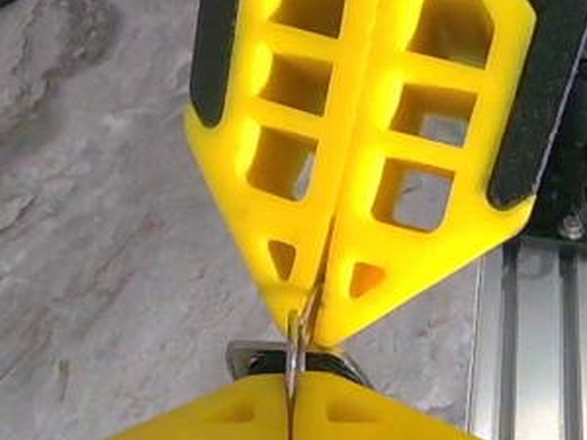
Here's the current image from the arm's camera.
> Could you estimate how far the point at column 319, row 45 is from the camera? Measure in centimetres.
The z-distance from the camera to the point at column 319, row 45 is 10.3 centimetres.
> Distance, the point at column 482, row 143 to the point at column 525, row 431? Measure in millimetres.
The distance separating the point at column 482, row 143 and the point at column 525, row 431 is roughly 295 millimetres.
